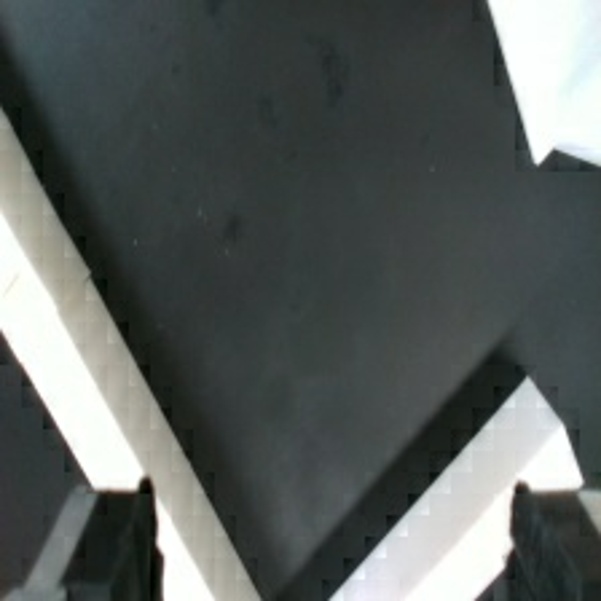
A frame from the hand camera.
Does the spot at (540, 336) appear deeper in the image than the spot at (111, 403)? yes
Now find how far the housing @ (81, 296) is from the spot at (368, 148). A rough figure will do. approx. 132 millimeters
Distance, the spot at (71, 462) to the spot at (108, 210)? A rough figure will do. approx. 76 millimeters
Depth of the housing @ (81, 296) from the viewer? A rough figure will do. approx. 185 millimeters
Camera distance of the spot at (71, 462)? A rough figure will do. approx. 212 millimeters
Estimate the distance from the camera to the spot at (97, 68). A rough figure will do. approx. 182 millimeters
